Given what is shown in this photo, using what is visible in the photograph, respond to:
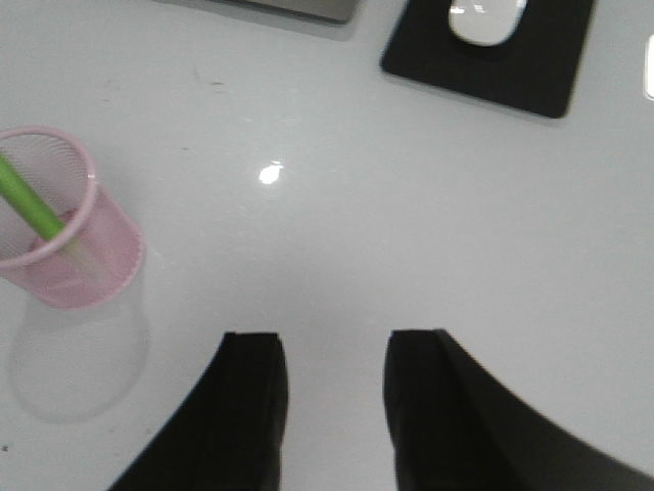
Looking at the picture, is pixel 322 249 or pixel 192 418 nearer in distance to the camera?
pixel 192 418

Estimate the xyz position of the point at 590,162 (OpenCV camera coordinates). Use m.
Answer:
(0.213, -0.057, 0.407)

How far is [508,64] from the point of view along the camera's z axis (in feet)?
1.459

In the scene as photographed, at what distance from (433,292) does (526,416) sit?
0.286 metres

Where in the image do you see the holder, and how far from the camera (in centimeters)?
(64,230), 27.3 centimeters

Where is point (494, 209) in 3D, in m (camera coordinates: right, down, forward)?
(0.131, -0.019, 0.389)

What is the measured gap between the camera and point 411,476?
78 mm

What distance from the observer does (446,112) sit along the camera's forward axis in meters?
0.426

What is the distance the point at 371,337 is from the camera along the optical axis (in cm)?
34.8

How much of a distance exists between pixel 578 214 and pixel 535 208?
32 mm

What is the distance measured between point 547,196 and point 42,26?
46.4 cm

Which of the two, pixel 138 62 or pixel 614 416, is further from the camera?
pixel 138 62

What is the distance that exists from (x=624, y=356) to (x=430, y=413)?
322mm

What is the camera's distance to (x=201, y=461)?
2.89 inches

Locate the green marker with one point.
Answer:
(32, 206)

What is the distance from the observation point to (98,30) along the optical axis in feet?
1.507

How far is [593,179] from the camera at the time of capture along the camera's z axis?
401 mm

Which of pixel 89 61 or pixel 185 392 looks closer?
pixel 185 392

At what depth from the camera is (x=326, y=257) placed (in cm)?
37.1
